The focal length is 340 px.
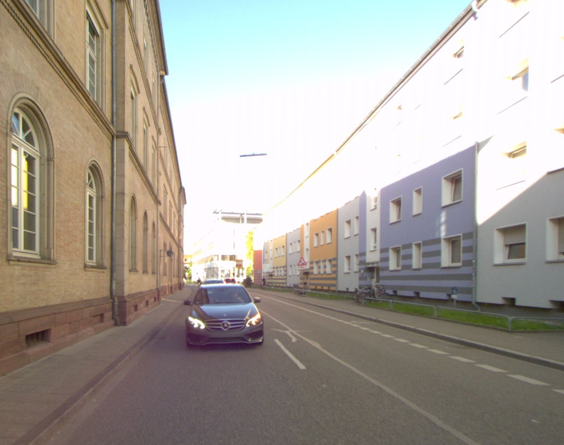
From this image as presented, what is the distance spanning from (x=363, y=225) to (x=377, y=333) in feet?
49.4

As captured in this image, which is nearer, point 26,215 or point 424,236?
point 26,215

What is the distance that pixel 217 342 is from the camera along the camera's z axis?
6.79m

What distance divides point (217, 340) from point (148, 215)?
9.99 metres

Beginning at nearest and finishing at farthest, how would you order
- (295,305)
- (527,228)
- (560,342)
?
(560,342) < (527,228) < (295,305)

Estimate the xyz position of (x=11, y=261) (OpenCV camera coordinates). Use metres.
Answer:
(-4.60, 0.59, 4.94)

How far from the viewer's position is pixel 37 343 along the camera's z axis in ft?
17.3

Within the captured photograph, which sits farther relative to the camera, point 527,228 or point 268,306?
point 268,306

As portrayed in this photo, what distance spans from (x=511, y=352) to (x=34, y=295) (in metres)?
10.2

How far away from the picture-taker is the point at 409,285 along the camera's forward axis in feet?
63.3

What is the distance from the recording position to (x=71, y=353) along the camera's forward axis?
6.00 metres

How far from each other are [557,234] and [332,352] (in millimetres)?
8798

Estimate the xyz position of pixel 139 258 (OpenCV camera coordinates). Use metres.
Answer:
(-5.75, 1.38, 12.72)

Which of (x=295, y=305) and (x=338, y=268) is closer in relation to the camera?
(x=295, y=305)

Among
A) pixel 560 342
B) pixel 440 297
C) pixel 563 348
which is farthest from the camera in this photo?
pixel 440 297

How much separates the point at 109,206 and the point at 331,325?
28.1 feet

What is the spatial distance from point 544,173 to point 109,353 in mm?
13904

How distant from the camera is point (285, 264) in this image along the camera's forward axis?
1828 inches

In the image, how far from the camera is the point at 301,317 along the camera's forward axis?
47.4ft

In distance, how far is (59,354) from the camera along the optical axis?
5559 mm

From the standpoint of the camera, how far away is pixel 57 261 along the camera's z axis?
6124 mm

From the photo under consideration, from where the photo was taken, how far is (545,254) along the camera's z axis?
40.7ft

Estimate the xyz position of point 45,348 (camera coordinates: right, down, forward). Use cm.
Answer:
(-442, 230, 531)
